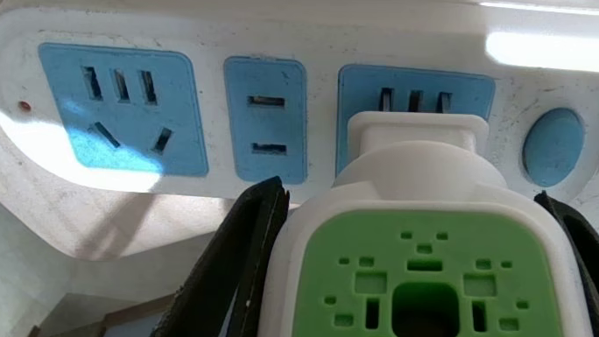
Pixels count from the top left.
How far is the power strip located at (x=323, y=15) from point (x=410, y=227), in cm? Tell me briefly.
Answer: approx 6.2cm
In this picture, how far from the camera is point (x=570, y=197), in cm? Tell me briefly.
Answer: Roughly 15.0cm.
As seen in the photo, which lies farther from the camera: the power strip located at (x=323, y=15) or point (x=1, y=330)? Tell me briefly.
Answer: Probably point (x=1, y=330).
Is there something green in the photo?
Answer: Yes, there is.
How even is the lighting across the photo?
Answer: It is uneven, with bright glare patches on the left and at the upper right.
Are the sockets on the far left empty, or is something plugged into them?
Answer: They are empty.
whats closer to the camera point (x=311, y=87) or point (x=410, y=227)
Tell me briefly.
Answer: Looks like point (x=410, y=227).
